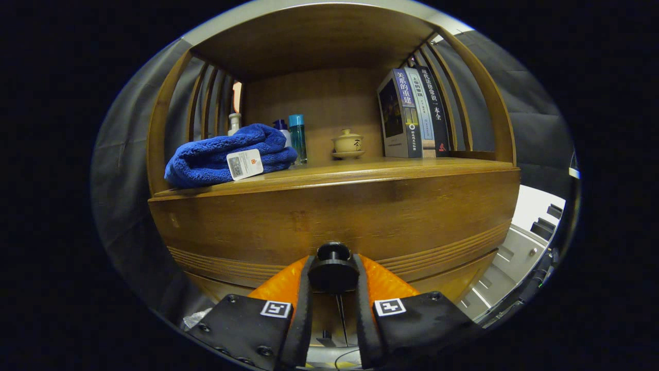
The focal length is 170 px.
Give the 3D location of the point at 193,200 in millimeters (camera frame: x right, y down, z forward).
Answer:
(-156, 11, 139)

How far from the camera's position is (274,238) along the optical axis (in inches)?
5.73

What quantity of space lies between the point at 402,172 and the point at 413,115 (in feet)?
0.805

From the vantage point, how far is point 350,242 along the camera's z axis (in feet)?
0.478

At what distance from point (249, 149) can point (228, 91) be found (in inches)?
15.00

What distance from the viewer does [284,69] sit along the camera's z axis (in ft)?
1.323

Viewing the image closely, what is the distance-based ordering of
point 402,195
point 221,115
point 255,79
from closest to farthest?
1. point 402,195
2. point 221,115
3. point 255,79

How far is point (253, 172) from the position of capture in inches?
7.72

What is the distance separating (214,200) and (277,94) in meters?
0.508

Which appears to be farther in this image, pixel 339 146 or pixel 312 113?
pixel 312 113

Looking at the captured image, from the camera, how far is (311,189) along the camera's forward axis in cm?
14.0

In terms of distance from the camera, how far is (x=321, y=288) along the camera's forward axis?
10.3cm

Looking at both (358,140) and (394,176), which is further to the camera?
(358,140)

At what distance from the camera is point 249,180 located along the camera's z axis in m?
0.155

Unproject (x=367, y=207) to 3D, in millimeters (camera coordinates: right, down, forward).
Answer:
(29, 15, 141)

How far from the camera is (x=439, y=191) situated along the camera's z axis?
13.4 cm

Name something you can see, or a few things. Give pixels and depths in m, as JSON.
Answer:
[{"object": "small lidded teacup", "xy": [348, 143], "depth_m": 0.402}, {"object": "countertop", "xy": [360, 170], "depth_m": 0.150}, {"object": "round black knob", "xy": [333, 268], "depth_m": 0.105}, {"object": "folded blue towel", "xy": [222, 152], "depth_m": 0.160}]

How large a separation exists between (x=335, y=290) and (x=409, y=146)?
0.320 m
